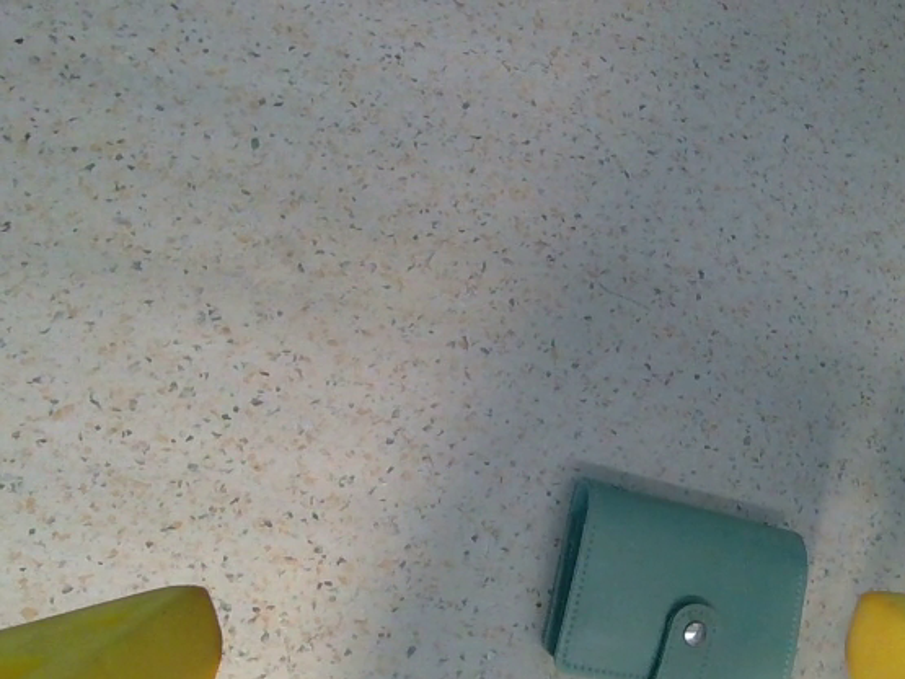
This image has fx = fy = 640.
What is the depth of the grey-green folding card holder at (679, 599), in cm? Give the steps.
True size: about 10.7 cm
Edges: (558, 576), (797, 635)
Size in the image = sqrt((797 - 558)^2 + (635 - 576)^2) = 246 px
Depth = focal length * true size / size in the image = 640 * 10.7 / 246 = 27.8 cm
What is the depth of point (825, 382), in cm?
32.2
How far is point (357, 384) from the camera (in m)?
0.258
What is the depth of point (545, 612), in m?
0.262
